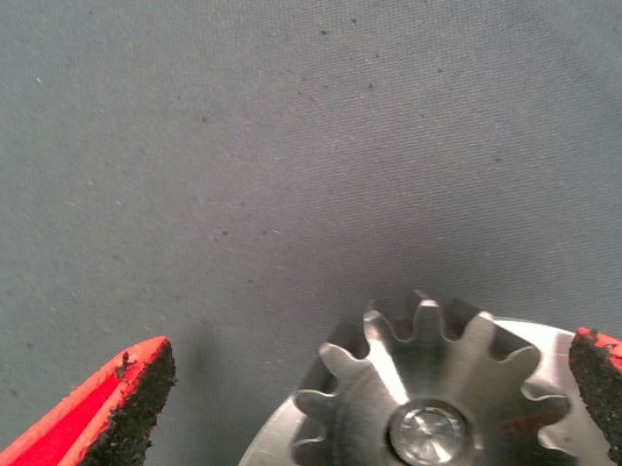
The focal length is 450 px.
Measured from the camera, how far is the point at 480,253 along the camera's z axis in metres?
0.113

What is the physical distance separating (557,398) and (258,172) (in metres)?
0.086

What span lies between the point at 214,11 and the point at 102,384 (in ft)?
0.320

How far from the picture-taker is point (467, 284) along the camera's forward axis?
0.113 m

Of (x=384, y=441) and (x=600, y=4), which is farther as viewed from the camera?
(x=600, y=4)

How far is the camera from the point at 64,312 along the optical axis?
0.125 m

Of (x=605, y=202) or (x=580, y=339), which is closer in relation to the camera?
(x=580, y=339)

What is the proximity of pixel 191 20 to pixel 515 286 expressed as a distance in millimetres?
112

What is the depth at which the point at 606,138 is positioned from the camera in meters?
0.110

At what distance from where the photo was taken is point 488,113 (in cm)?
11.3

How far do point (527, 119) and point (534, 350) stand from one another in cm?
6.2

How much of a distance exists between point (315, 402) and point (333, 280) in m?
0.039

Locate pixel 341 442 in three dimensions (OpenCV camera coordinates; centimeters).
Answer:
(0.6, 3.9, 8.2)

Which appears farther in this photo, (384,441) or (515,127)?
(515,127)

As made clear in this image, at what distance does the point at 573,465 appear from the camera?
7.9cm

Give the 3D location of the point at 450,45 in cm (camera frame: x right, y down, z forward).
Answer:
(3.7, -4.9, 11.5)

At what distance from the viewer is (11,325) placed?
127 mm

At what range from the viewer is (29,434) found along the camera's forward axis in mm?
67

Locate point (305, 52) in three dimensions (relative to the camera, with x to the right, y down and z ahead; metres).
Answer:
(-0.001, -0.048, 0.119)

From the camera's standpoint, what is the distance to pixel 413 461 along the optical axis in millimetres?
81
